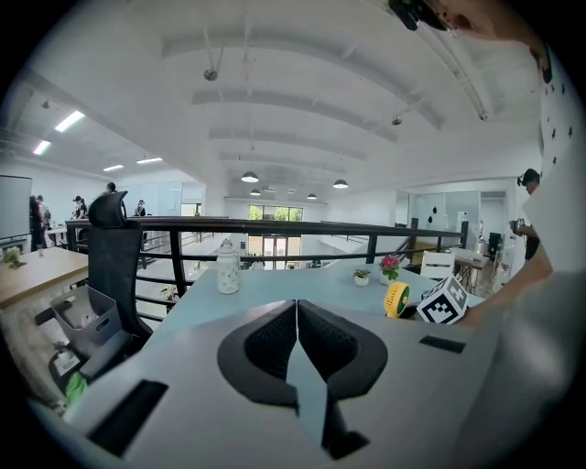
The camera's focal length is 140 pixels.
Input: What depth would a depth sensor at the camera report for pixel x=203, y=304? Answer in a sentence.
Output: It's 1.2 ft away.
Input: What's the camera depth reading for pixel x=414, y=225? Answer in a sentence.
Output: That's 10.1 ft.
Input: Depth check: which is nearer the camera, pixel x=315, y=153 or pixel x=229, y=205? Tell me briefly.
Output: Looks like pixel x=315, y=153.
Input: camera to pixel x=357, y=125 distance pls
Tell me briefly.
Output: 9.4 ft or so.
